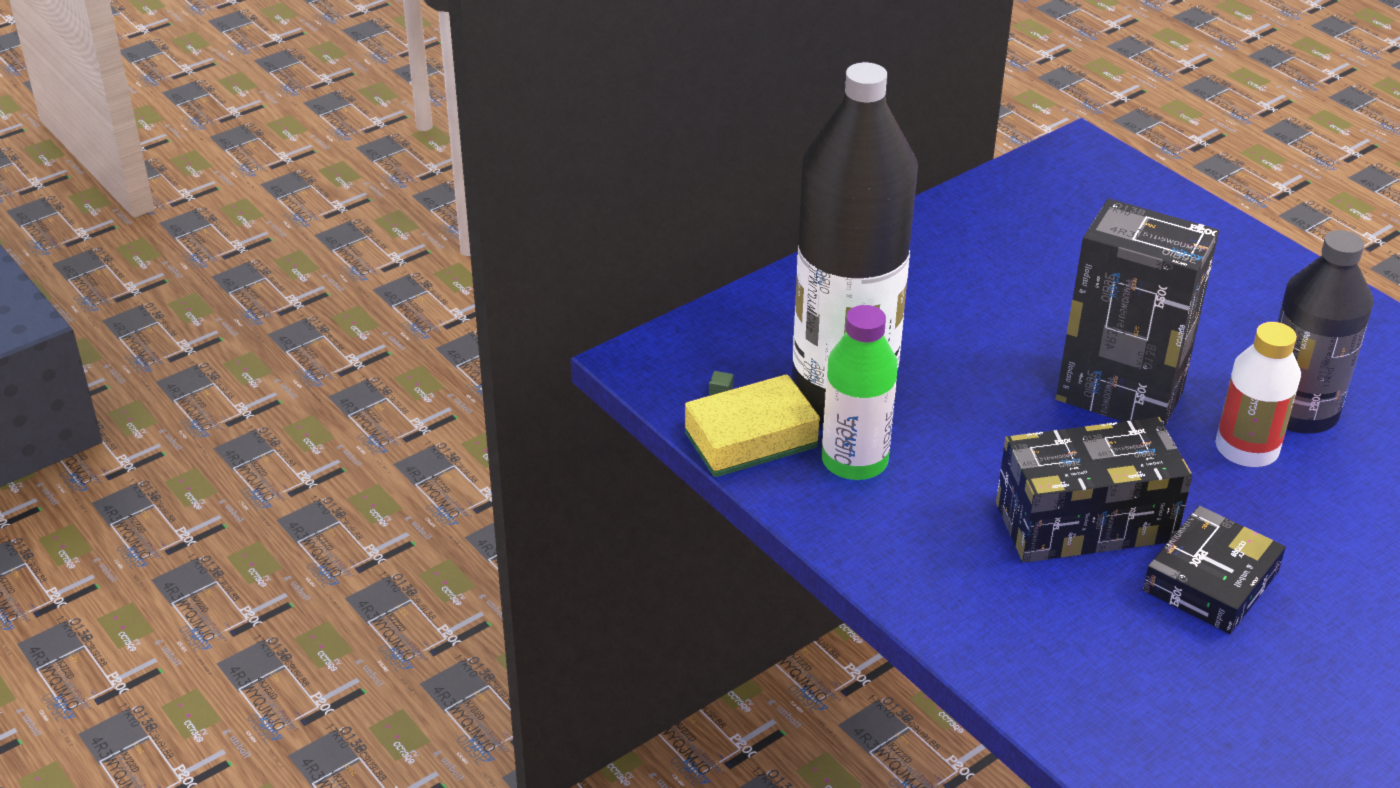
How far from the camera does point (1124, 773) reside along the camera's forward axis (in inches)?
51.32

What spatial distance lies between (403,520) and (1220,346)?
4.126 ft

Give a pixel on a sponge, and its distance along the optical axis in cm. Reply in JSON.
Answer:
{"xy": [751, 425], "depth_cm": 152.4}

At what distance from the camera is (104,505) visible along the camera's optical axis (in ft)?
8.458

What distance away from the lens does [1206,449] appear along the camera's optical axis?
1557mm

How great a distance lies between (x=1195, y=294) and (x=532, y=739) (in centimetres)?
96.9

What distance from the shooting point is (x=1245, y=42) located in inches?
139.49

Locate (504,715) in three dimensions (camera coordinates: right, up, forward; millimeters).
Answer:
(-236, -389, 2304)

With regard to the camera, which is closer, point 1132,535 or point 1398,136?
point 1132,535

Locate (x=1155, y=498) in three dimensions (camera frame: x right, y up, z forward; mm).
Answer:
(343, -79, 1437)

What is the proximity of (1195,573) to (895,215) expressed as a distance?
0.347 m

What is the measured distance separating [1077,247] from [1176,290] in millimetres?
295

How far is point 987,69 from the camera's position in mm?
2002

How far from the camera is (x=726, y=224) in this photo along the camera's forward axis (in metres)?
1.868

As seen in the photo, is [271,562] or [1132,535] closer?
[1132,535]

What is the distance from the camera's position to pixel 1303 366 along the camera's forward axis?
153.2 centimetres

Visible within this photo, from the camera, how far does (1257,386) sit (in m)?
1.491
